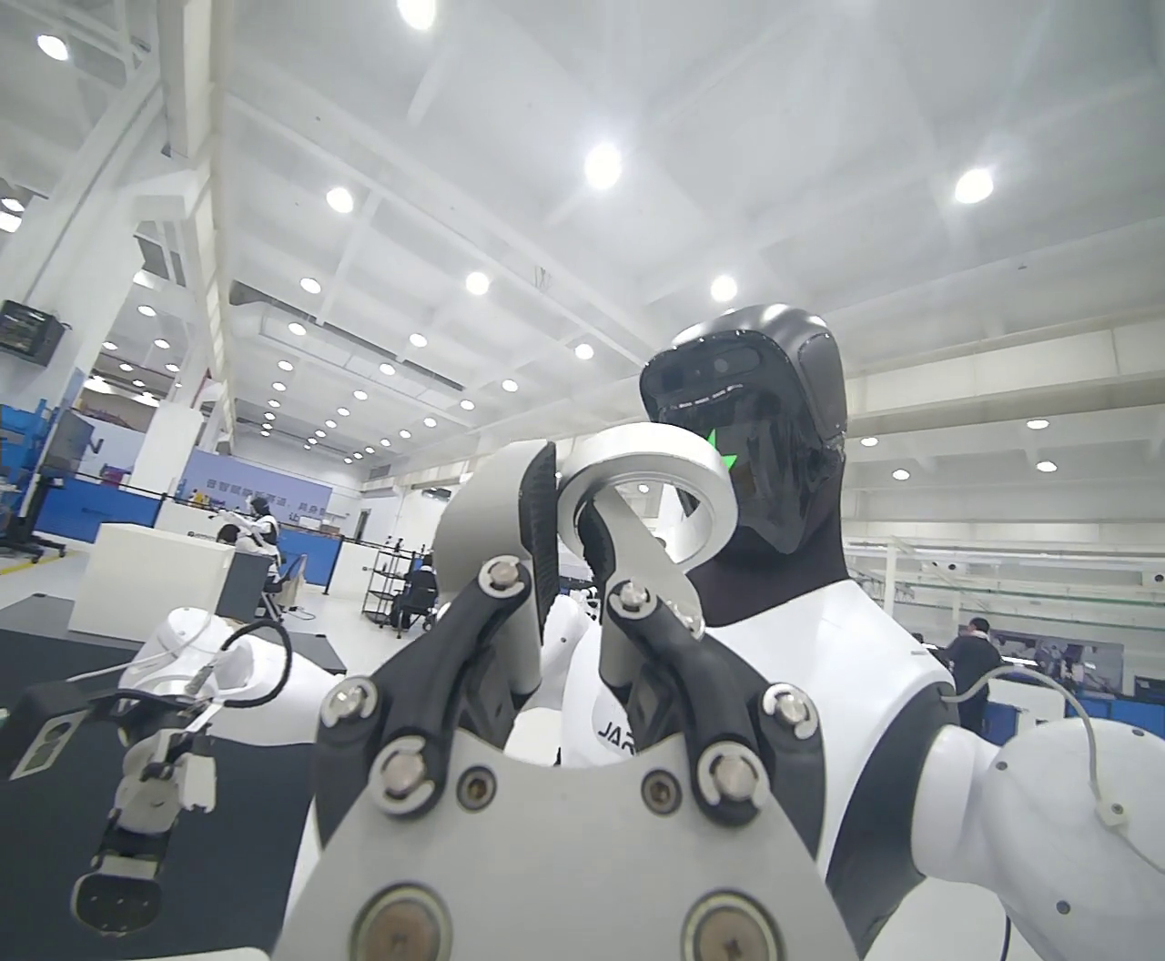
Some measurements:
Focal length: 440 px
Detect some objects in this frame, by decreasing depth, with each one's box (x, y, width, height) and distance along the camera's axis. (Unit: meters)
black shelf rack: [361, 541, 62, 87]; 6.337 m
white box: [68, 523, 166, 119]; 0.915 m

